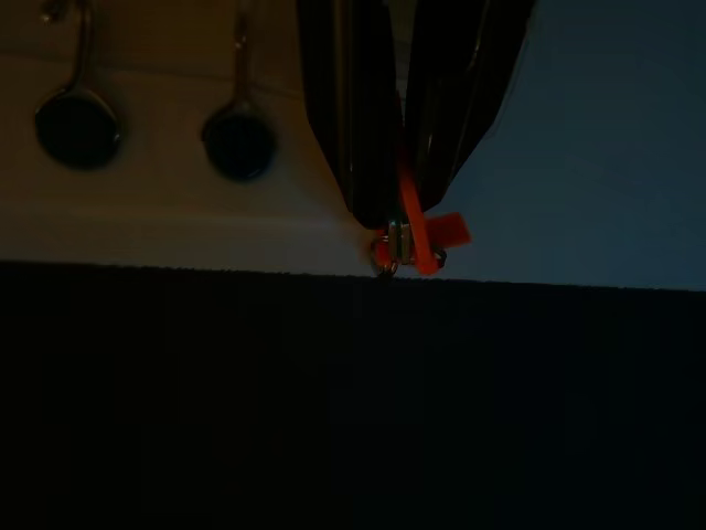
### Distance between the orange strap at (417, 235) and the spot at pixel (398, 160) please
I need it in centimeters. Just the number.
1.7

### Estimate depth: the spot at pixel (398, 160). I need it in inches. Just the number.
3.4

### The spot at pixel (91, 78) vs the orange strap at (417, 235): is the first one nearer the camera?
no

